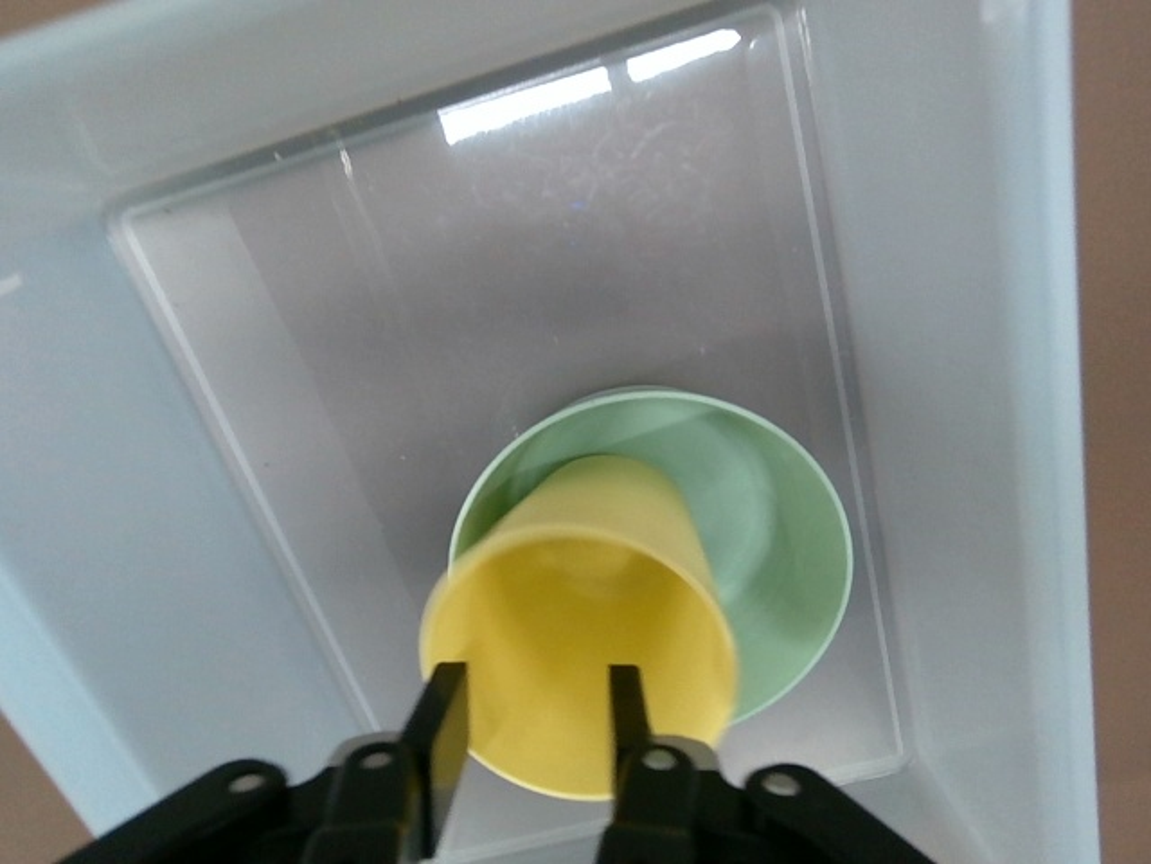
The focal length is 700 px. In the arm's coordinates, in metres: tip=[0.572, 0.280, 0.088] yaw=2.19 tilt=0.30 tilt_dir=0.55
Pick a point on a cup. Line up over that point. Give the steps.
Cup: pixel (588, 580)
Going straight down, the gripper lands at: (557, 516)
Gap right in the picture ≈ 0.012 m
Gap up in the picture ≈ -0.022 m
Picture right, in the arm's axes = (cos(yaw), sin(yaw)) = (cos(2.19), sin(2.19)) = (-0.580, 0.814)
Picture up, in the arm's axes = (-sin(yaw), cos(yaw)) = (-0.814, -0.580)
Move = gap right × picture right + gap up × picture up = 0.012 × (-0.580, 0.814) + (-0.022) × (-0.814, -0.580) = (0.011, 0.023) m
New position = tip + move = (0.572, 0.280) + (0.011, 0.023) = (0.583, 0.303) m
Distance to move = √(0.011² + 0.023²) = 0.025 m
Lined up before moving (within 0.02 m)? 0.025 ≥ 0.02, so no
